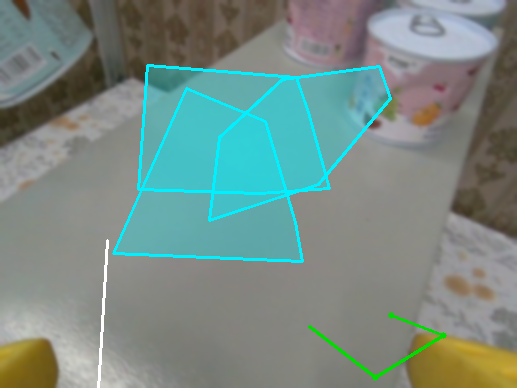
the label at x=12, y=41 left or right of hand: left
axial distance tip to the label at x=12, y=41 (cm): 13.3
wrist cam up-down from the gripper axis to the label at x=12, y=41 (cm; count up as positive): 7.8
